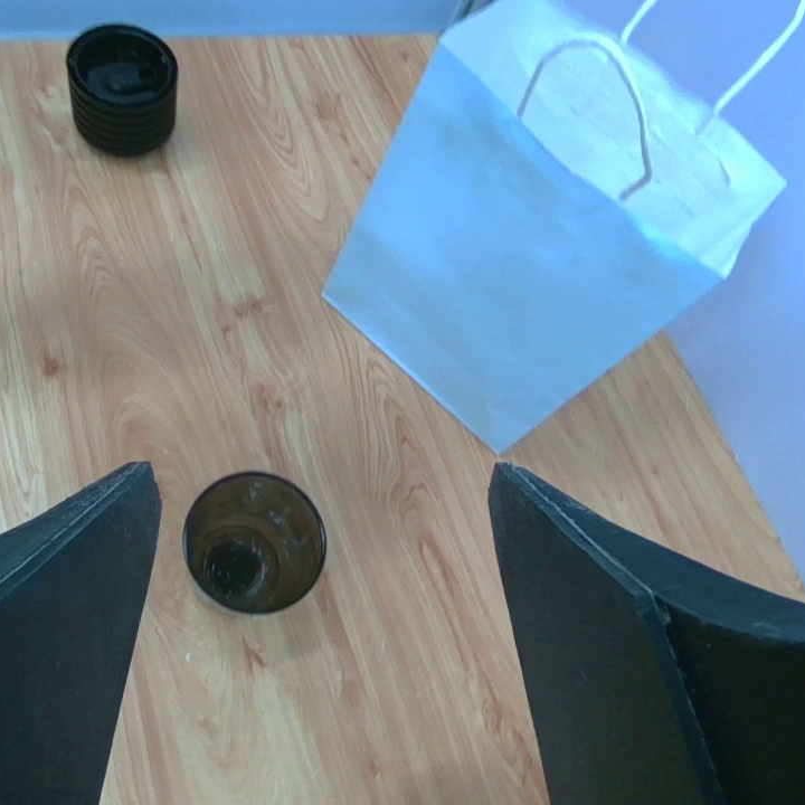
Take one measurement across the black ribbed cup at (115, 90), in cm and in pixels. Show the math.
True size: about 8.4 cm
Edges: (70, 90), (176, 90)
Size in pixels = 176 - 70 = 106 px
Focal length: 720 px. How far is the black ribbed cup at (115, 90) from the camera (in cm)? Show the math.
Distance from the camera = focal length * true size / size in pixels = 720 * 8.4 / 106 = 57.1 cm
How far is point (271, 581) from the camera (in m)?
0.52
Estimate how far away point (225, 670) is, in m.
0.49
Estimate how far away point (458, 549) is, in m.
0.58
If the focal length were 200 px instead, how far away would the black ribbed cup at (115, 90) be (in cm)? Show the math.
Distance from the camera = focal length * true size / size in pixels = 200 * 8.4 / 106 = 15.8 cm
